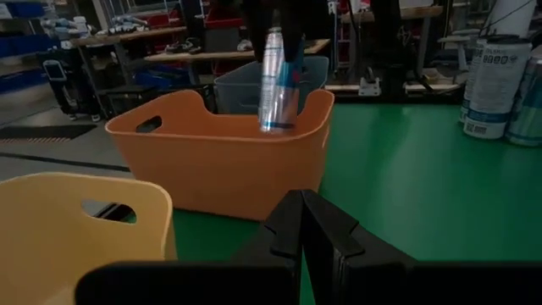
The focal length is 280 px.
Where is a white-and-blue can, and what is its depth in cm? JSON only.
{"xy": [281, 72], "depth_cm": 32.1}
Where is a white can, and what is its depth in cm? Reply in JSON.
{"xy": [506, 52], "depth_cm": 39.2}
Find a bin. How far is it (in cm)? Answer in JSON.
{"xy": [226, 168], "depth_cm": 30.8}
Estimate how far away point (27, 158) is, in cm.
267.7
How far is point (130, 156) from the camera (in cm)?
33.0
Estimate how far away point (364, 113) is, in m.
0.615
